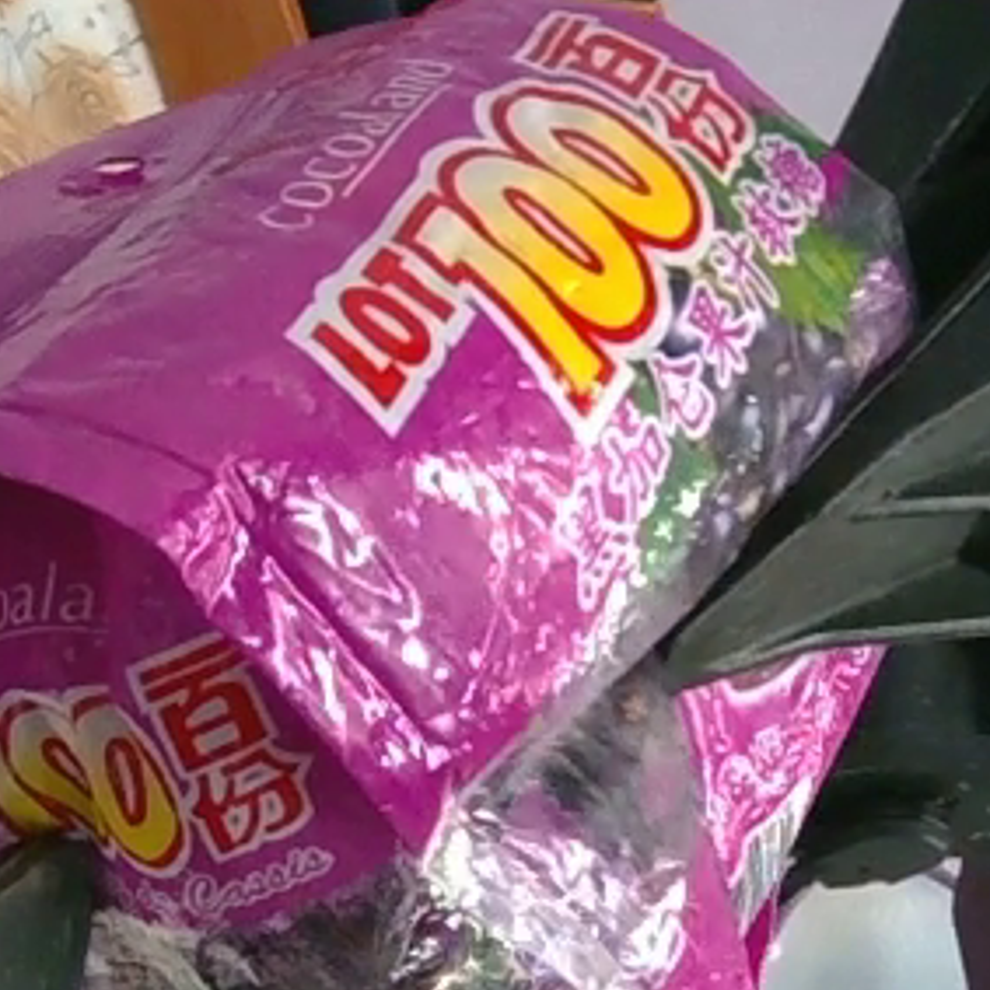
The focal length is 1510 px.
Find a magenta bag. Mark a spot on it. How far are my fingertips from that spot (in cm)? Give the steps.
Where the fingertips would meet: pixel (527, 853), depth ≈ 14.9 cm
Magenta bag: pixel (299, 421), depth ≈ 12.2 cm
Forward = object depth − fingertip depth = 12.2 − 14.9 = -2.7 cm
Right of the fingertips ≈ -1.8 cm
Down from the fingertips ≈ -3.8 cm
Straight-line distance = √(forward² + right² + down²) = √((-2.7)² + (-1.8)² + (-3.8)²) = 5.0 cm
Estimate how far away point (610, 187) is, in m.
0.16
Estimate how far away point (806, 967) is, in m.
0.67
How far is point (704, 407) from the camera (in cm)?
15.6
